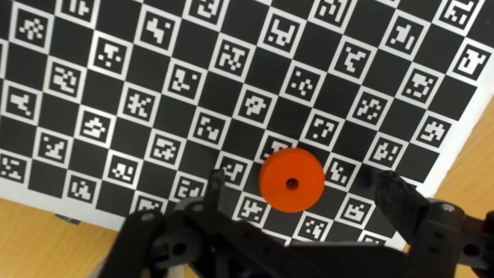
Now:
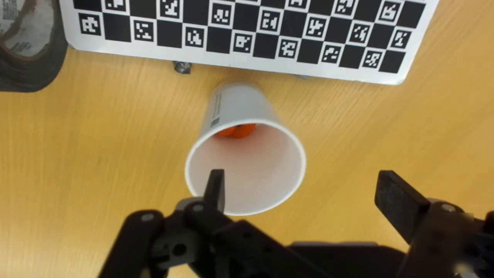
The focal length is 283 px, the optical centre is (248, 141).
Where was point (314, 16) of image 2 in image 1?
[252, 197]
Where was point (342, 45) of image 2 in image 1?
[288, 238]
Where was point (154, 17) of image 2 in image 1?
[29, 155]
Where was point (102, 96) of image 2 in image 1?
out of view
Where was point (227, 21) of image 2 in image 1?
[129, 179]
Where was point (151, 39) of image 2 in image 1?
[20, 180]
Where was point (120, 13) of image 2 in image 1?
out of view
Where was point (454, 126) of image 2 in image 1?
out of view
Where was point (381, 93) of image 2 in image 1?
out of view
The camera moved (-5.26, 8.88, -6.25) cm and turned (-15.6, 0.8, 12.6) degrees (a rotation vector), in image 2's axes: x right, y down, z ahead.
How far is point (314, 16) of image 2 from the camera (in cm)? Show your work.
Match in image 1: (252, 197)
Lens distortion: small
Without the rotation = (252, 197) rotated by (15.6, -0.8, -12.6) degrees = (252, 118)
Shift in y = 118 - 16 = 102 px
Pixels from centre = 118 - 141 = -23 px
Depth = (focal length * move down - pixels from centre * move ahead) / shift = (283 * 8.88 - (-23) * (-6.25)) / 102 = (2513.04 - 143.75) / 102 = 2369.29 / 102 = 23.2 cm
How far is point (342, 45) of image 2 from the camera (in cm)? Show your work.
Match in image 1: (288, 238)
Lens distortion: small
Without the rotation = (288, 238) rotated by (15.6, -0.8, -12.6) degrees = (293, 148)
Shift in y = 148 - 45 = 103 px
Pixels from centre = 148 - 141 = 7 px
Depth = (focal length * move down - pixels from centre * move ahead) / shift = (283 * 8.88 - 7 * (-6.25)) / 103 = (2513.04 - (-43.75)) / 103 = 2556.79 / 103 = 24.8 cm
